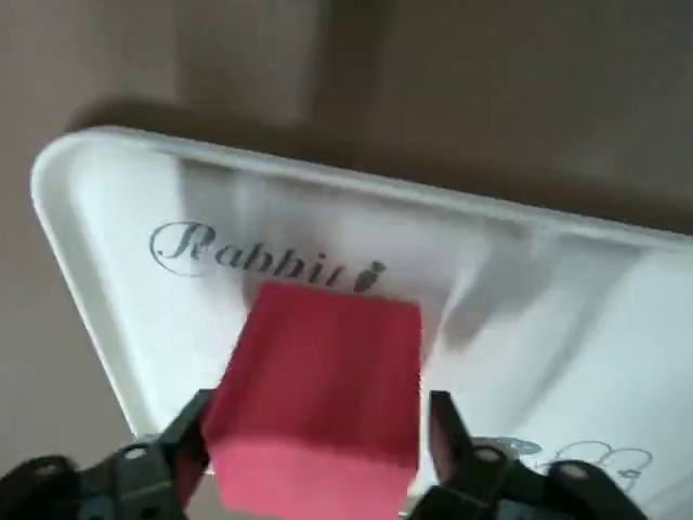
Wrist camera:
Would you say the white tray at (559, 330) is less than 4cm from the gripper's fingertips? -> no
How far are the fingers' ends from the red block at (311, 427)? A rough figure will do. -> about 4cm
